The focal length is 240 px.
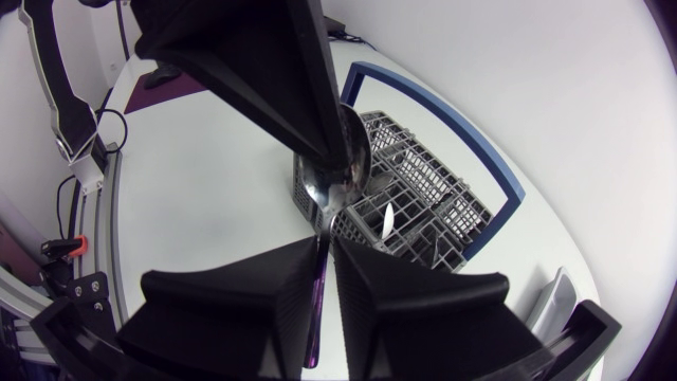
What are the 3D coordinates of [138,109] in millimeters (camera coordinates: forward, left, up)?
(457, 491, 177)

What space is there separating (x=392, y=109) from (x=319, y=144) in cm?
53.7

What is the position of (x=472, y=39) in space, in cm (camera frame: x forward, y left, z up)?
(51.6, -41.2, 39.8)

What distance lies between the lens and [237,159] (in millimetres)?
396

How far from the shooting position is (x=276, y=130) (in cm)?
7.9

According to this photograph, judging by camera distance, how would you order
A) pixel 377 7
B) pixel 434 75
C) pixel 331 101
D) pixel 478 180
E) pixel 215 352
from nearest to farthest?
pixel 215 352, pixel 331 101, pixel 478 180, pixel 434 75, pixel 377 7

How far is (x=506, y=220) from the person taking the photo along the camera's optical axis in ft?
0.494

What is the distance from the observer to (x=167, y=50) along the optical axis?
5.3cm

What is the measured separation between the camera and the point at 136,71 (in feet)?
1.953

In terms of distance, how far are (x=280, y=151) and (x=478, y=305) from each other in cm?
40.8

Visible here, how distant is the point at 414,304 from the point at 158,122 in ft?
1.914

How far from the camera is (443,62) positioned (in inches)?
25.11

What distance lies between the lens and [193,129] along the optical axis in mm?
431

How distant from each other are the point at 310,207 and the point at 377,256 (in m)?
0.243

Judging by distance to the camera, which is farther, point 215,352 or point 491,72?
point 491,72

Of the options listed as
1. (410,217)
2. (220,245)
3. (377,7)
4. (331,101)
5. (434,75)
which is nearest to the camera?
(331,101)

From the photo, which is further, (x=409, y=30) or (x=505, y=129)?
(x=409, y=30)

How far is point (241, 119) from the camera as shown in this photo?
467 millimetres

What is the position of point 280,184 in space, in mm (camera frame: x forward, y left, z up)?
(374, 75, -10)

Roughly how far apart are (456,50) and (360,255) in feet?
2.470

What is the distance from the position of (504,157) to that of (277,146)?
0.580m

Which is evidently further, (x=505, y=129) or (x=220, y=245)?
(x=505, y=129)

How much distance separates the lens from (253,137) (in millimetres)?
437
